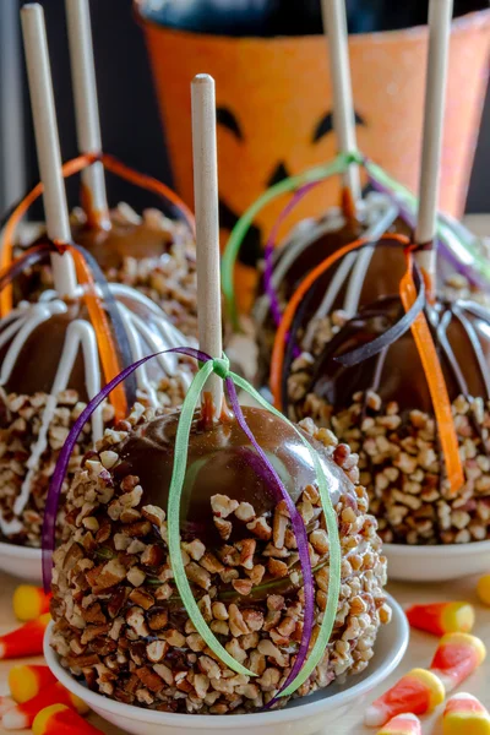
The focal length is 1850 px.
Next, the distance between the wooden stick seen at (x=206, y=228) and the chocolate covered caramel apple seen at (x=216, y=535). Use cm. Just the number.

7.7

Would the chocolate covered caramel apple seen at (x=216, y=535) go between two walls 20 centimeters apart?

yes

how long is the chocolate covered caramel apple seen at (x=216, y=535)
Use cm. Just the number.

15.8

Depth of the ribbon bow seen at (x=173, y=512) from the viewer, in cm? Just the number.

45.0

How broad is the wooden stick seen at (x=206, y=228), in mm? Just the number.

6

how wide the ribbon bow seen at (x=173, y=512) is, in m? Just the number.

0.073

